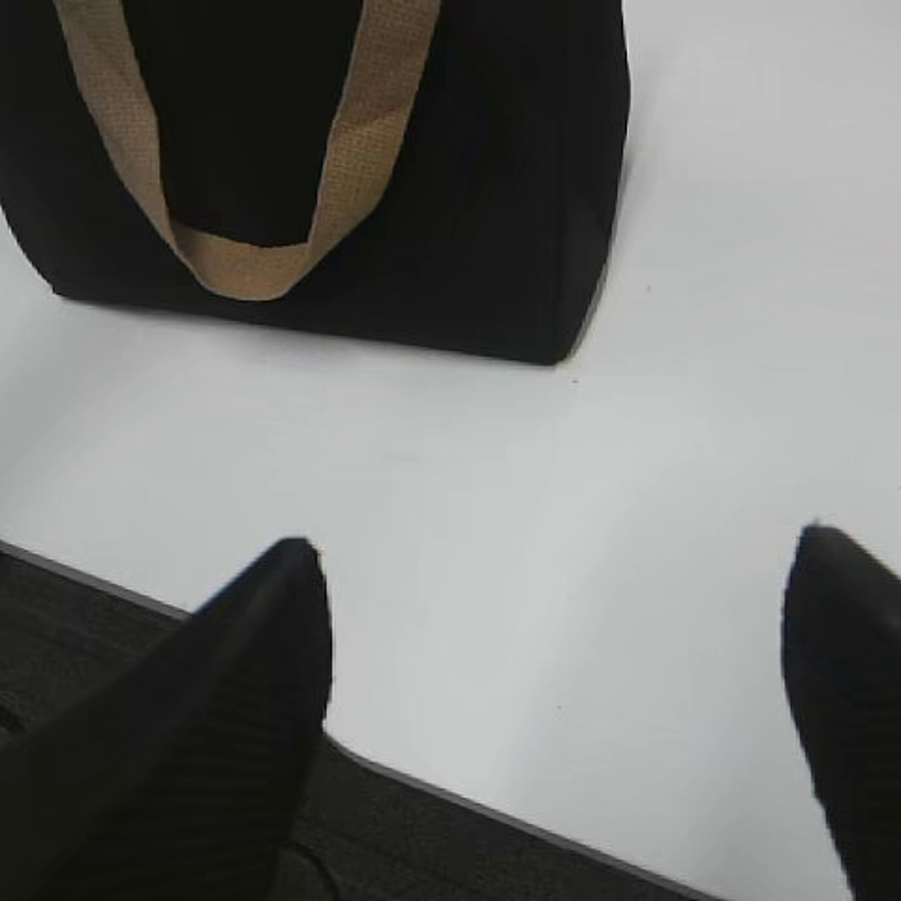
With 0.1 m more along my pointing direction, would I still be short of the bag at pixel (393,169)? yes
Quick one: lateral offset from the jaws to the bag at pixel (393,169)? About 5.9 cm to the left, I think.
